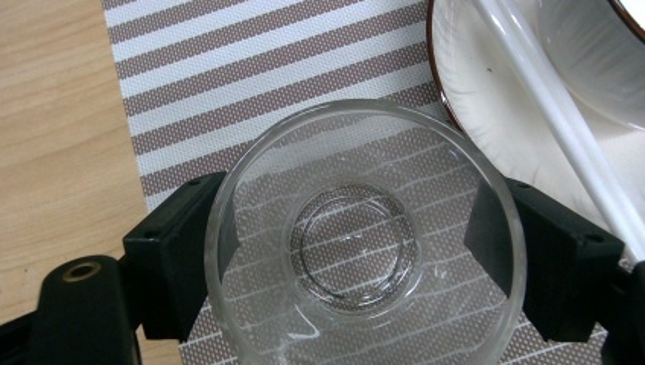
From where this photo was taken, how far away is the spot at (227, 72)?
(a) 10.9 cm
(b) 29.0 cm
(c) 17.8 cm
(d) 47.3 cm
c
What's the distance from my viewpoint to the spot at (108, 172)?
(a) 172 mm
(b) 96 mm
a
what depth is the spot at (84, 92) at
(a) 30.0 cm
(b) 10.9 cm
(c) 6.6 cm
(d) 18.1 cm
d
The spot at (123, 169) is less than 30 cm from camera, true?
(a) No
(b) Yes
b
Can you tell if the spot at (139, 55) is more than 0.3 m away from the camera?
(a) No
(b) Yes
a
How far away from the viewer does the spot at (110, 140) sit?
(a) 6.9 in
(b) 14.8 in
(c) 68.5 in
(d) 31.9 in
a
